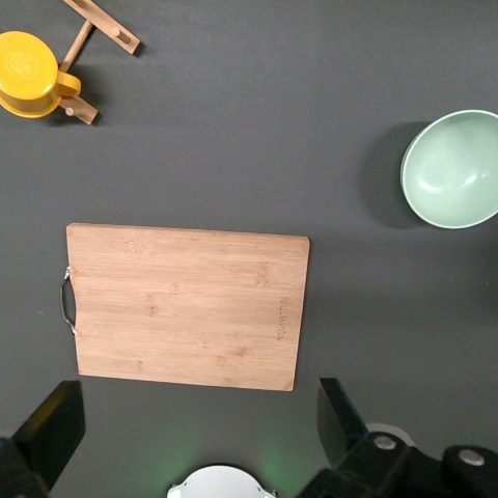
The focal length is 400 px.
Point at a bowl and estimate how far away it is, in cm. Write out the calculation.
Position in the image: (463, 165)
Endpoints: (439, 120), (488, 218)
Size in the image = √((488 - 439)² + (218 - 120)²) = 110 px
Actual size ≈ 13.0 cm
Distance from the camera = focal length × actual size / size in the image = 400 × 13.0 / 110 = 47.3 cm
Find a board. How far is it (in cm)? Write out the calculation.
Position in the image: (184, 306)
Endpoints: (75, 300), (301, 314)
Size in the image = √((301 - 75)² + (314 - 300)²) = 226 px
Actual size ≈ 32.6 cm
Distance from the camera = focal length × actual size / size in the image = 400 × 32.6 / 226 = 57.7 cm
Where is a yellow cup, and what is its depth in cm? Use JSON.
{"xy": [27, 82], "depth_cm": 40.8}
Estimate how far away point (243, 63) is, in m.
0.49
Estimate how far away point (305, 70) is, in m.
0.48
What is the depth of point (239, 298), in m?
0.56
